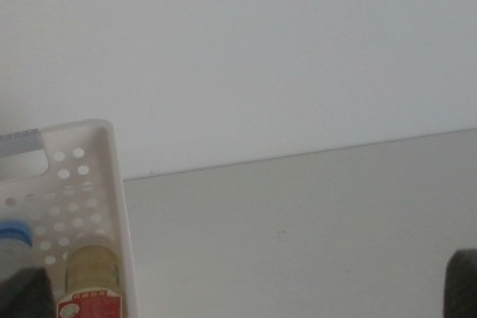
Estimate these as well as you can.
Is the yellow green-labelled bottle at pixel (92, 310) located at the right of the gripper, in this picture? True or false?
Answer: false
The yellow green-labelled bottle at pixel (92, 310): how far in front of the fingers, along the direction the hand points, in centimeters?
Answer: 26.3
